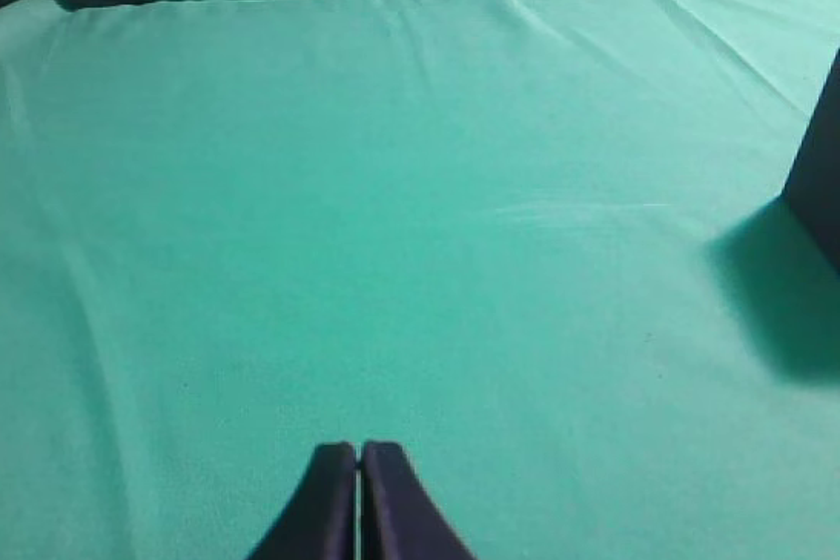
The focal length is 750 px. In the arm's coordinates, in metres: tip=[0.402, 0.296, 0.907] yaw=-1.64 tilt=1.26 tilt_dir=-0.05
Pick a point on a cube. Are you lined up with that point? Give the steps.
Cube: pixel (823, 154)
Where the gripper would land if lowered straight down: below the image
Gap right in the image ≈ 0.208 m
Gap up in the image ≈ 0.242 m
Image right, in the arm's axes = (cos(yaw), sin(yaw)) = (cos(-1.64), sin(-1.64)) = (-0.069, -0.998)
Image up, in the arm's axes = (-sin(yaw), cos(yaw)) = (0.998, -0.069)
Move = gap right · image right + gap up · image up = 0.208 · (-0.069, -0.998) + 0.242 · (0.998, -0.069) = (0.227, -0.224) m
Goal = tip + move = (0.402, 0.296) + (0.227, -0.224) = (0.629, 0.072) m
Distance to move = √(0.227² + (-0.224)²) = 0.319 m
Lined up (within 0.02 m)? 0.319 ≥ 0.02, so no
